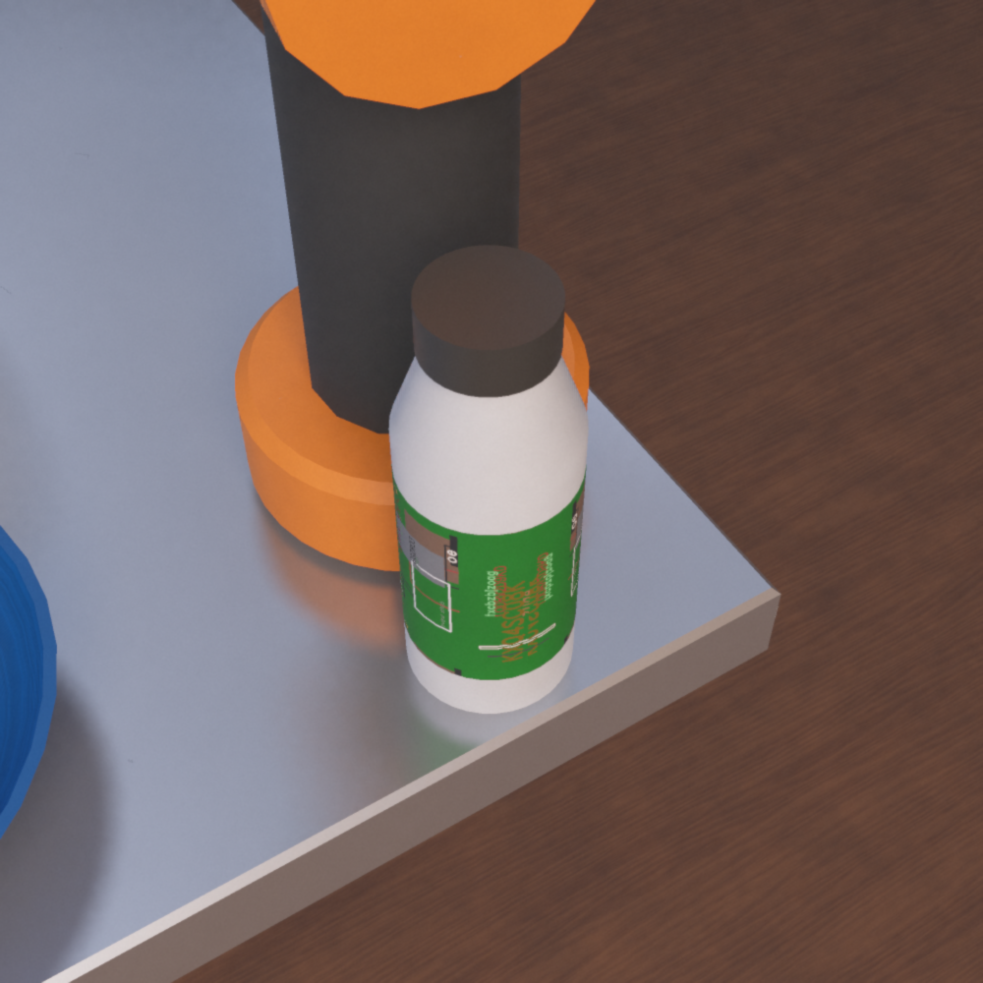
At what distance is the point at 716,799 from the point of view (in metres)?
1.287

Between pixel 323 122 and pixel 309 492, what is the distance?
0.335 ft

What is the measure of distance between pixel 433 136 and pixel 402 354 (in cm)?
6.3

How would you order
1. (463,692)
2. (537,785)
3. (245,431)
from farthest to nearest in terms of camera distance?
(537,785)
(245,431)
(463,692)

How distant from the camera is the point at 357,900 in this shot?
48.33 inches

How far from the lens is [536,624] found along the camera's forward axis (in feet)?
1.131

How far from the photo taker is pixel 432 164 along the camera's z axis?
31.8 centimetres

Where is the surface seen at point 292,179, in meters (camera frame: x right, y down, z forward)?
(-0.045, -0.070, 0.335)

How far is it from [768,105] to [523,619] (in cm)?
170.5

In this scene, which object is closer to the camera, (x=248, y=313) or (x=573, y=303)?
(x=248, y=313)

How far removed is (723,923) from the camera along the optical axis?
121.5 centimetres

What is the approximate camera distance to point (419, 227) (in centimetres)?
32.9

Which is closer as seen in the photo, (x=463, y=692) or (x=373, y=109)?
(x=373, y=109)

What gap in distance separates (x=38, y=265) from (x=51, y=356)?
0.042m

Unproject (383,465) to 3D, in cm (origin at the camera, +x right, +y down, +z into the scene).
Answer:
(-2.7, -0.7, 37.5)

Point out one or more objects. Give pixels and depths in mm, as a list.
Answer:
- bottle [489,481]: 304 mm

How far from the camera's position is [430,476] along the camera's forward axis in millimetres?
307

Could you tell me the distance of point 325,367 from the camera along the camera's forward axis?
1.230ft
